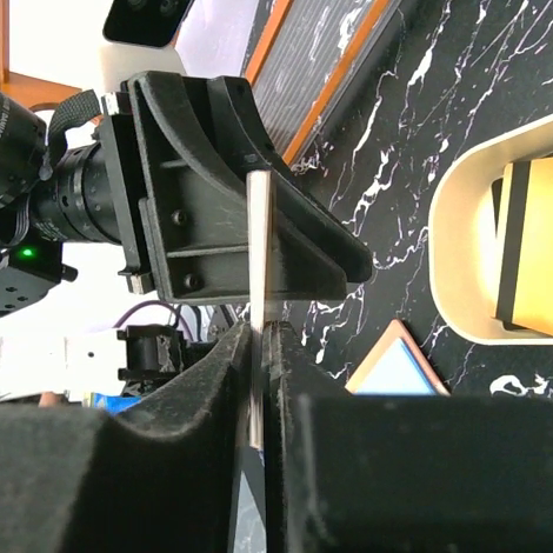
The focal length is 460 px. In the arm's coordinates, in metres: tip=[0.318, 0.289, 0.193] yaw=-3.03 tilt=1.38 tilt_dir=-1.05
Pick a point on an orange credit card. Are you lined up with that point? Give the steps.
Orange credit card: at (259, 241)
Spot straight below the gripper: (518, 343)
Offset right in the image ≈ 0.019 m (measured in the arm's xy plane; from this camera angle, the point appears left of the landing spot)
Offset up in the image ≈ 0.021 m
Image right, in the arm's axes = (cos(yaw), sin(yaw)) = (cos(-3.03), sin(-3.03)) = (-0.994, -0.111)
Image up, in the arm's axes = (-sin(yaw), cos(yaw)) = (0.111, -0.994)
Move = offset right * image right + offset up * image up = 0.019 * (-0.994, -0.111) + 0.021 * (0.111, -0.994) = (-0.017, -0.023) m
New position = tip + move = (0.318, 0.289) + (-0.017, -0.023) = (0.301, 0.266) m
Length of the move = sqrt((-0.017)^2 + (-0.023)^2) = 0.029 m
Lined up (within 0.02 m)? 0.029 >= 0.02, so no
